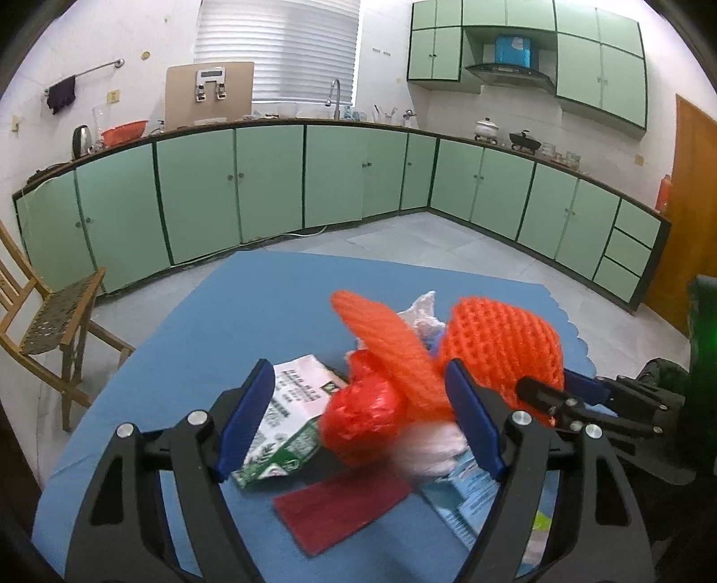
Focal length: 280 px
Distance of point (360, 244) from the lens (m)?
1.749m

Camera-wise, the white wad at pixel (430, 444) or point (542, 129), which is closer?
the white wad at pixel (430, 444)

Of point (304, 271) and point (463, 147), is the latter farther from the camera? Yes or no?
yes

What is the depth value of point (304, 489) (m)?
0.141m

